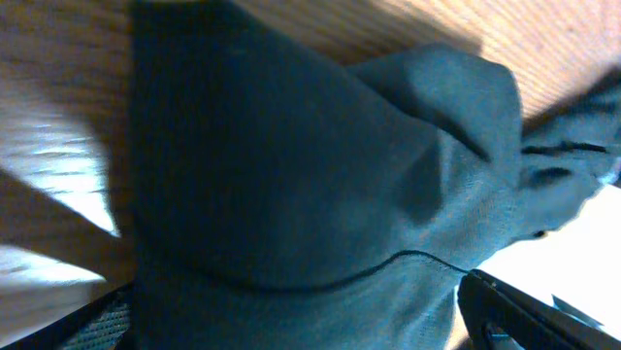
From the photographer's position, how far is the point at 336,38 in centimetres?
9.6

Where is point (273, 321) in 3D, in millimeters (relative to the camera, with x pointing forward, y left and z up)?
(86, 11, -40)

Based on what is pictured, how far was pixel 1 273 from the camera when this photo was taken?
0.228 feet

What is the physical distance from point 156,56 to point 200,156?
23 millimetres

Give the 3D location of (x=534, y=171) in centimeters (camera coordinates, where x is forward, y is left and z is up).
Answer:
(23.0, -16.3, 0.3)

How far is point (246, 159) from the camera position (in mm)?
76

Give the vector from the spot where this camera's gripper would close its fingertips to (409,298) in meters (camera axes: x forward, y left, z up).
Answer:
(0.024, -0.038, -0.013)

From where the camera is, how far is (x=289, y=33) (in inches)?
3.41

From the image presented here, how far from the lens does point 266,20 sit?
8.1 centimetres

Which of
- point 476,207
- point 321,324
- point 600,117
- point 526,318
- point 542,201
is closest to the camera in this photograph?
point 526,318

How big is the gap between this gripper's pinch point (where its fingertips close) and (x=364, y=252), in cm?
2.0

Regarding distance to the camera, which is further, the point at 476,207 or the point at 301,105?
the point at 476,207

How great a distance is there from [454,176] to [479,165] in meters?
0.017

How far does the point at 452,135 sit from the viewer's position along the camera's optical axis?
12.0 centimetres

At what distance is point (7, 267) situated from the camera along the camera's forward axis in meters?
0.069

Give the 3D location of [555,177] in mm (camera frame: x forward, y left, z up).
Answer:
(244, -190, -2)

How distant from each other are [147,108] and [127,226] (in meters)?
0.032

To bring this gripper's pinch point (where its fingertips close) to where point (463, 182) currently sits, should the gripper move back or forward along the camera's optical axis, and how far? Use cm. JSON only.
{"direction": "forward", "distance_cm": 2.0}

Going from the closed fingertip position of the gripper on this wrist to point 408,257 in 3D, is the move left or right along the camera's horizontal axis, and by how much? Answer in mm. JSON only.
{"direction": "right", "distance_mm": 35}

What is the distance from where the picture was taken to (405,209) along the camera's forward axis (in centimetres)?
10.5

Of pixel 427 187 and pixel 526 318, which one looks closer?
pixel 526 318

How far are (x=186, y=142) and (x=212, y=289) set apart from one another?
3.7 cm

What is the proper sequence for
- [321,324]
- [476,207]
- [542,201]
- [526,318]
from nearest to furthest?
1. [526,318]
2. [321,324]
3. [476,207]
4. [542,201]

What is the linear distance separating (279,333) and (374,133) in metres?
0.063

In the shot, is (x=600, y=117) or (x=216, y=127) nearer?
(x=216, y=127)

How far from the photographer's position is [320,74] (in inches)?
3.26
